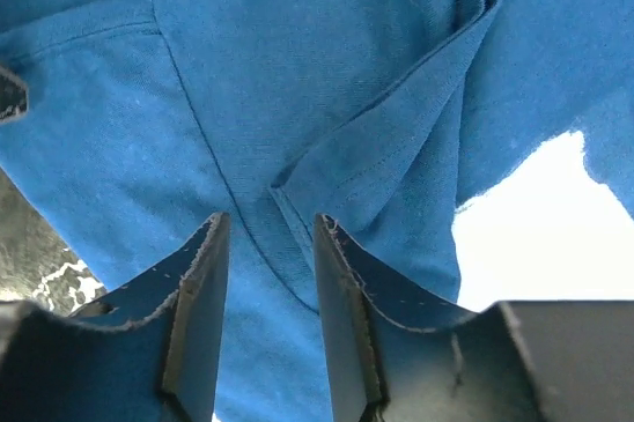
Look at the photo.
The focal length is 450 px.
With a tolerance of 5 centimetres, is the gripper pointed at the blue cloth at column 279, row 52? Yes.
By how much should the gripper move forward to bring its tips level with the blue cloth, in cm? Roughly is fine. Looking down the gripper's axis, the fingertips are behind the blue cloth by 6 centimetres.
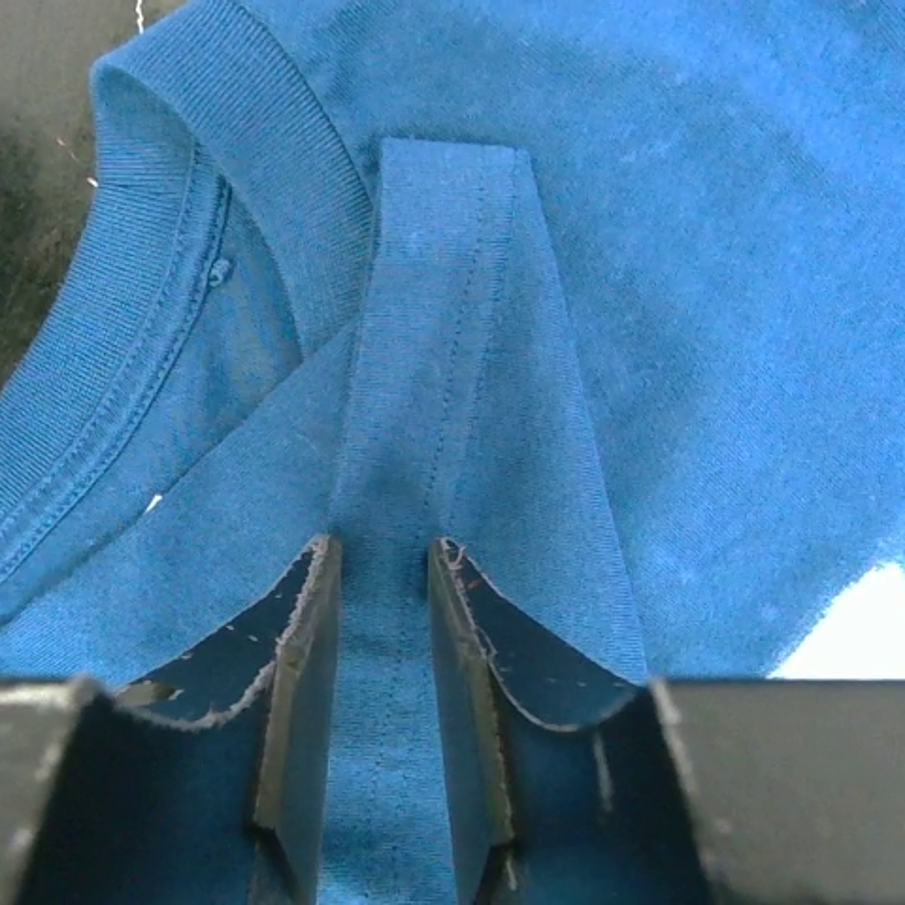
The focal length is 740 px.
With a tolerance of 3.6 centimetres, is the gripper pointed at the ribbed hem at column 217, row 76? No.
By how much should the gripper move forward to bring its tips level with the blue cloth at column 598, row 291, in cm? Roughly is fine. Looking down the gripper's axis, the fingertips are behind the blue cloth by 4 centimetres.
